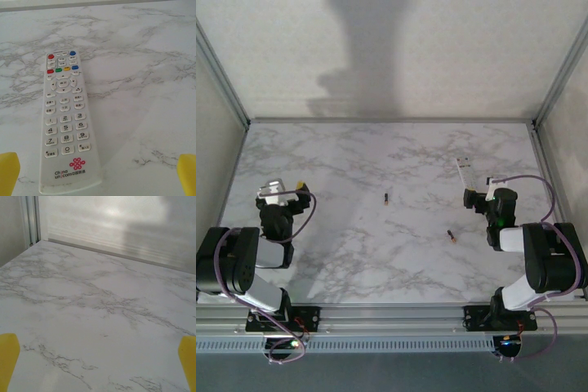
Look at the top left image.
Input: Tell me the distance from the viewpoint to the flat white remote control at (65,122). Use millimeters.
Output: 155 mm
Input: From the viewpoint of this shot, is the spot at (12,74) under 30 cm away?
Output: Yes
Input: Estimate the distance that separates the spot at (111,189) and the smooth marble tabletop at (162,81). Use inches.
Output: 5.7 in
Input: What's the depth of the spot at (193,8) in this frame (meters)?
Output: 0.333 m
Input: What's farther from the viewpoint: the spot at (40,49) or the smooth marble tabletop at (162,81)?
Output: The spot at (40,49)
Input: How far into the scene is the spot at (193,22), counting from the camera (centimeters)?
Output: 29.9 cm
